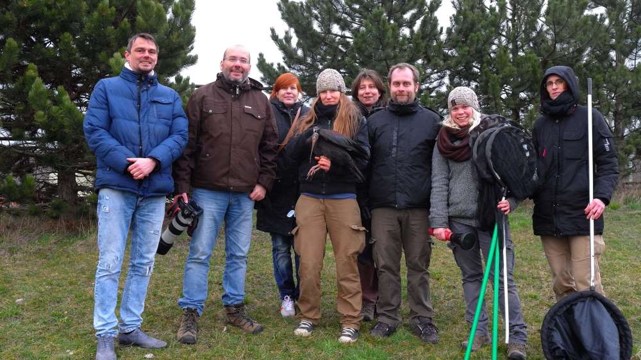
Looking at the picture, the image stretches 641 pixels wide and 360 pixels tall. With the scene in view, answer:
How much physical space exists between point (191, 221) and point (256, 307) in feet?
4.81

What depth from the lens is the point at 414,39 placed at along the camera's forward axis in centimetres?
980

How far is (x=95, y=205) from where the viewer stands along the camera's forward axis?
770 cm

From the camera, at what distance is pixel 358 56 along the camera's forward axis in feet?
32.7

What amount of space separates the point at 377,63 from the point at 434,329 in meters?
6.71

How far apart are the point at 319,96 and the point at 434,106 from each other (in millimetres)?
6668

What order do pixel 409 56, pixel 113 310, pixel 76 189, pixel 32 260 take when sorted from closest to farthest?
pixel 113 310, pixel 32 260, pixel 76 189, pixel 409 56

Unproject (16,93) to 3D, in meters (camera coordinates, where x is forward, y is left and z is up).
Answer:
(6.87, 3.99, 1.13)

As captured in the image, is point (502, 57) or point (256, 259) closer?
point (256, 259)

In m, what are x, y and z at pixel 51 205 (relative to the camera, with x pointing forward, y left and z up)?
(7.63, 3.92, -0.37)

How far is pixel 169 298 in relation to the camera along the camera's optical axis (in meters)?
5.10

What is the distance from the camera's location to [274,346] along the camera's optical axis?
3.78 meters

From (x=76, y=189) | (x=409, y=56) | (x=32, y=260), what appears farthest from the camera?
(x=409, y=56)

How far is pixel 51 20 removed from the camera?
699 cm

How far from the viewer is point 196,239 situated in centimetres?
392

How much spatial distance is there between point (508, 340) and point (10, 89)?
669cm

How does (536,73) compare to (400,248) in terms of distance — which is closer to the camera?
(400,248)

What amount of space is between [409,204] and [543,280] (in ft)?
9.38

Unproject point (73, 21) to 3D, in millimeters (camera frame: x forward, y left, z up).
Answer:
(7148, 3371, 2164)

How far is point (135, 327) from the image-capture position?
3656 millimetres

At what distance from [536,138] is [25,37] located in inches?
267

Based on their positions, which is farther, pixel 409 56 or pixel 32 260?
pixel 409 56

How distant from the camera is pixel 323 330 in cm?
413
